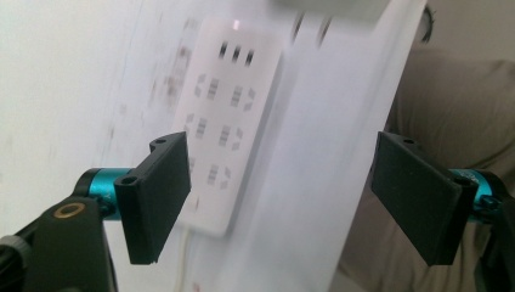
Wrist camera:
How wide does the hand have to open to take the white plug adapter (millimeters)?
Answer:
84 mm
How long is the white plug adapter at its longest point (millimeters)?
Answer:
That's around 207 mm.
